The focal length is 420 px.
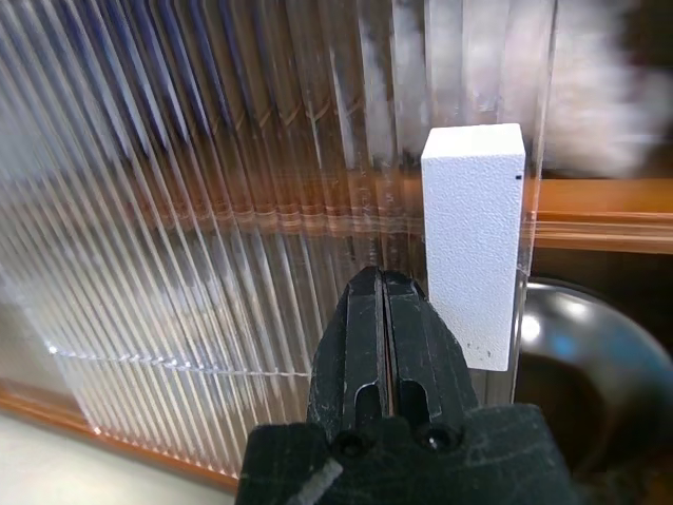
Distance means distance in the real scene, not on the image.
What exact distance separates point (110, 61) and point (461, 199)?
0.12 meters

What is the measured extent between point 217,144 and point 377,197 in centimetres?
5.3

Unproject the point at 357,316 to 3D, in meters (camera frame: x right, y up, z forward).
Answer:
(0.004, -0.013, 0.087)

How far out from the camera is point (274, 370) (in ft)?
0.59

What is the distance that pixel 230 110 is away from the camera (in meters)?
0.12

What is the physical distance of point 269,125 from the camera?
0.390 feet

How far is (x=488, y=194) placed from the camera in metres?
0.09

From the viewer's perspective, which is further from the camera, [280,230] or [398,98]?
[280,230]

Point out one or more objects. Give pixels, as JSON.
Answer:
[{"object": "steel bowl", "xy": [584, 349]}, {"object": "toy", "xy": [606, 89]}]

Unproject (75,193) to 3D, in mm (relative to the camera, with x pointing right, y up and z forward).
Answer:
(-107, 24, 167)

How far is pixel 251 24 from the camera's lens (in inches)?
4.18

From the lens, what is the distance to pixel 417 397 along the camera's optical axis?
0.229 ft

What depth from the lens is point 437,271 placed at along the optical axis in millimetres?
100

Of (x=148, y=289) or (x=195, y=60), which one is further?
(x=148, y=289)

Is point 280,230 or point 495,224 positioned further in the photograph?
point 280,230

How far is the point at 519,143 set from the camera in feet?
0.28

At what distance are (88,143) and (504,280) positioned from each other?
0.15 metres

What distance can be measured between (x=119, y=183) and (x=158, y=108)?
0.04m
